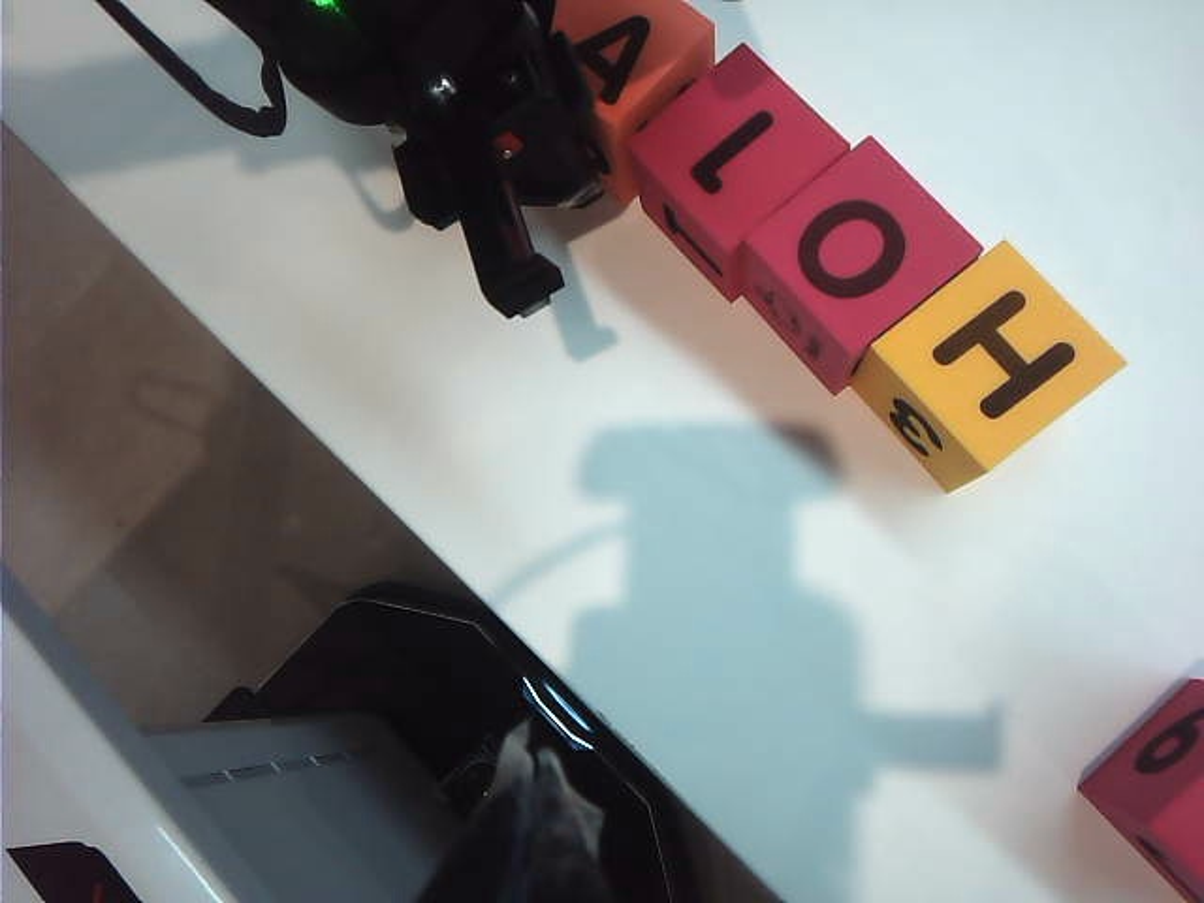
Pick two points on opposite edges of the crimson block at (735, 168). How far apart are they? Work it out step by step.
True size ≈ 4.8 cm
Edges: (670, 103), (773, 207)
Apparent size = √((773 - 670)² + (207 - 103)²) = 146 px
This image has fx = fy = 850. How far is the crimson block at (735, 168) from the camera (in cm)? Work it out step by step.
Distance from the camera = focal length × true size / apparent size = 850 × 4.8 / 146 = 27.9 cm
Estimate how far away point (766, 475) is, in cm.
30.0
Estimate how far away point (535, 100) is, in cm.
21.2
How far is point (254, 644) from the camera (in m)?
1.10
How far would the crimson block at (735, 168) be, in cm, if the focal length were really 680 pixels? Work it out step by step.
Distance from the camera = focal length × true size / apparent size = 680 × 4.8 / 146 = 22.4 cm
